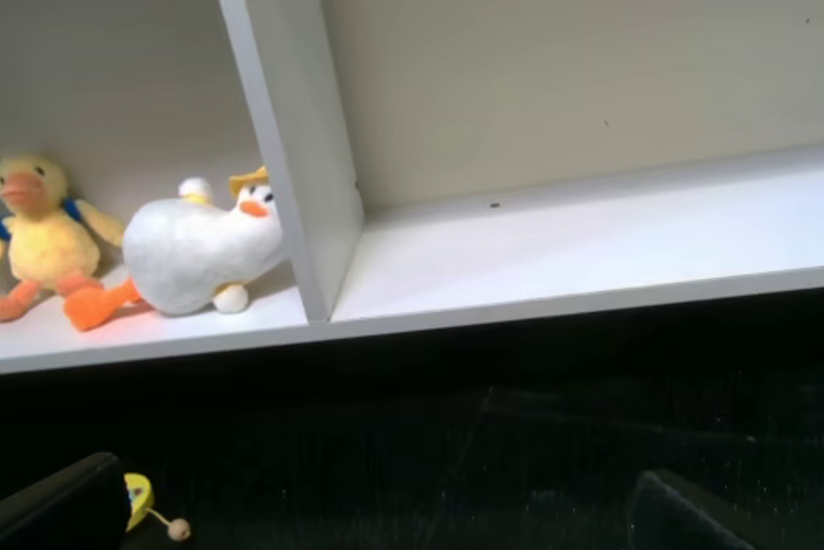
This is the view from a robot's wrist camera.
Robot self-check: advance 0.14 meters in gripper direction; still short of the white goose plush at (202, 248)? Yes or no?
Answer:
yes
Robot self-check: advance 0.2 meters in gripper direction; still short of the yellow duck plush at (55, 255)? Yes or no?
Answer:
yes
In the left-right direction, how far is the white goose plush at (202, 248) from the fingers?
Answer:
119 millimeters left
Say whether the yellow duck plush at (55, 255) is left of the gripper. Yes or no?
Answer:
yes
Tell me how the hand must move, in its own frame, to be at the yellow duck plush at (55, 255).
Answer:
266 millimeters left; 94 millimeters down; 313 millimeters forward
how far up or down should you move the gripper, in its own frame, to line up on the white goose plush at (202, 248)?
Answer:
56 millimeters down
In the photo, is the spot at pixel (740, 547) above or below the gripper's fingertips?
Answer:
below
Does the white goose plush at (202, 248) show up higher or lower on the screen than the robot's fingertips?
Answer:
higher
